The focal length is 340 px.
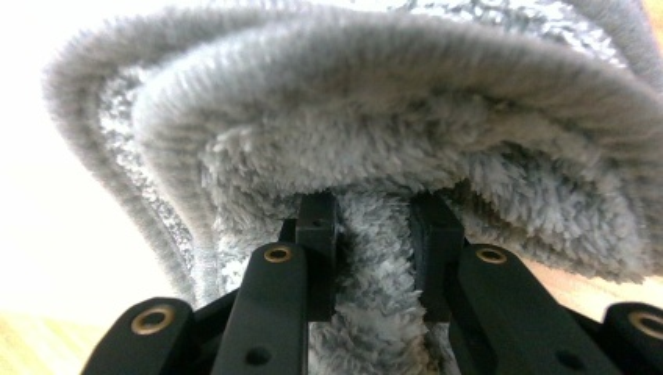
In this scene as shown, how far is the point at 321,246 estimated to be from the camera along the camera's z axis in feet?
0.25

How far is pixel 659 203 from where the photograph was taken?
79 mm

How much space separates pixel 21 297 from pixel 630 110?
0.896 feet

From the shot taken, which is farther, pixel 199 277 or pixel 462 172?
pixel 199 277

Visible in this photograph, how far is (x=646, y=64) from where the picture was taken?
70mm

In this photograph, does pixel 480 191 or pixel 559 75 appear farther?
pixel 480 191

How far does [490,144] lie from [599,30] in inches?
1.16

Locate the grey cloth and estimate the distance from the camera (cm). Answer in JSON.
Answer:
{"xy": [376, 132], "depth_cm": 8.0}

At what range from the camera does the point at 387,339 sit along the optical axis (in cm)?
8.0

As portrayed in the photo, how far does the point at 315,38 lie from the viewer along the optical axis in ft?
0.21

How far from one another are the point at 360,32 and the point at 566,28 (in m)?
0.04

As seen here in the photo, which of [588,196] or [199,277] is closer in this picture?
[588,196]

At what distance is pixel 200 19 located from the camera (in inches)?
2.75

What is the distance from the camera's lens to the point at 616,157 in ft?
0.25

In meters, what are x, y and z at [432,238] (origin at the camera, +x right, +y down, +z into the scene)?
(0.022, 0.011, 0.074)

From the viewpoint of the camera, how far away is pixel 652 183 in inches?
3.02

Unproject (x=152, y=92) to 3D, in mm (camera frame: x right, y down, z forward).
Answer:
(-41, -22, 78)

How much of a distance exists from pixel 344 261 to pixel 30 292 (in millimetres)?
202
